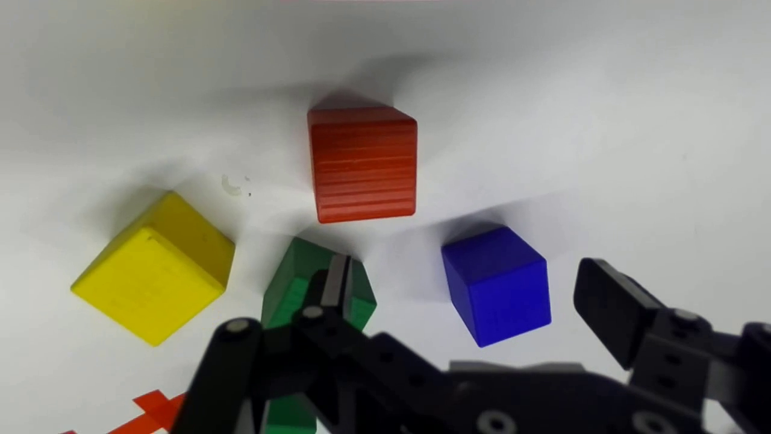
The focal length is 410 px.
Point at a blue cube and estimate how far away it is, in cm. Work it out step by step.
Pixel: (499, 289)
Edge pixels: (482, 232), (517, 335)
Span in the image = sqrt((517 - 482)^2 + (335 - 232)^2) = 109 px
Physical span: about 6.7 cm
Distance = focal length * physical span / span in the image = 410 * 6.7 / 109 = 25.2 cm
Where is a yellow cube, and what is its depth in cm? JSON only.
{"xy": [150, 273], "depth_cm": 19.4}
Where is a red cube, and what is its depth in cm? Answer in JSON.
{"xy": [364, 166], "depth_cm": 19.5}
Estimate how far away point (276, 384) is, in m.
0.11
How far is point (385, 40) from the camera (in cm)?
22.2
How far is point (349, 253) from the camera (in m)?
0.27
